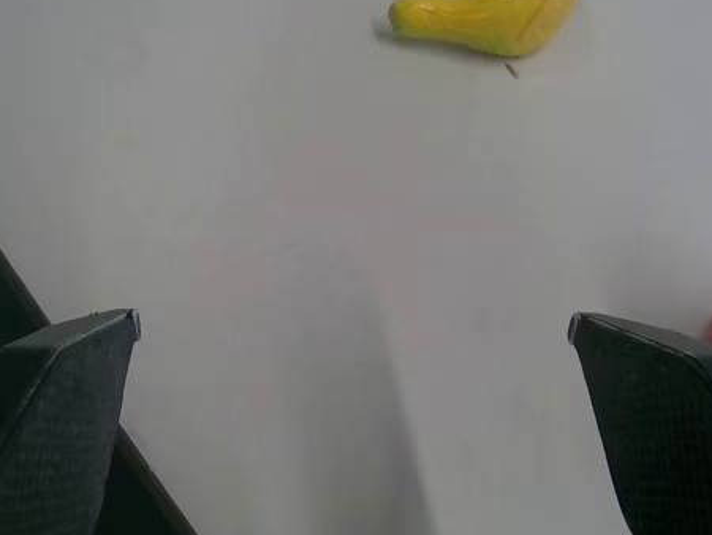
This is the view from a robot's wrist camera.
Query: Work out which of the point at (541, 45) and the point at (394, 394) is closer to the camera.
Result: point at (394, 394)
Query: please estimate depth for the point at (443, 163)
Use cm. Digits only.
Result: 21.2
Query: The point at (698, 486) is how far from the camera (cm)? Digits only.
Result: 7.0
